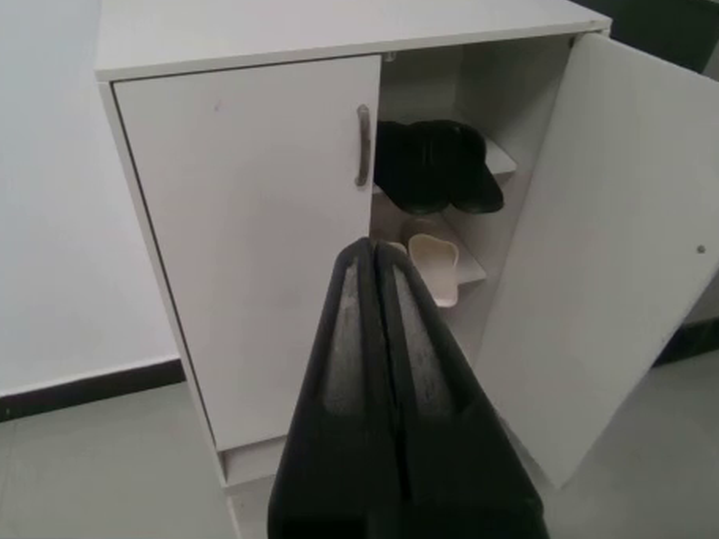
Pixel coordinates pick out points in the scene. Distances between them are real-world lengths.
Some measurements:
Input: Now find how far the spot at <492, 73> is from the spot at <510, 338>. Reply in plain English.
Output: As the crow flies, the spot at <510, 338> to the spot at <492, 73> is 37.3 centimetres.
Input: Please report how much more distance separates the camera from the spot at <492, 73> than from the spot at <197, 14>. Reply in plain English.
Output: In this image, the spot at <492, 73> is behind the spot at <197, 14> by roughly 23.0 centimetres.
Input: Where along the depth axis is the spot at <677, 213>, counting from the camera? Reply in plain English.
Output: The spot at <677, 213> sits 50.7 centimetres from the camera.
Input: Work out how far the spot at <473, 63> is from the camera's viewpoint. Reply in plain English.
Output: The distance from the camera to the spot at <473, 63> is 73.1 centimetres.
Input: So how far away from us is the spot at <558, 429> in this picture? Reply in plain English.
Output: Relative to the camera, the spot at <558, 429> sits at a depth of 74.9 centimetres.
